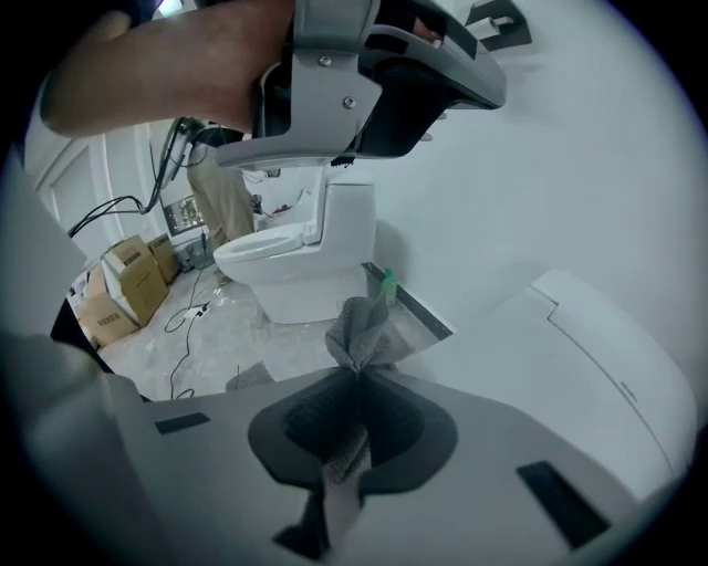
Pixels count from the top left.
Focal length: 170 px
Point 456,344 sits 136 mm from the camera.
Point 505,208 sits 344 mm from the camera.
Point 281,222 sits 1539 mm from the camera.
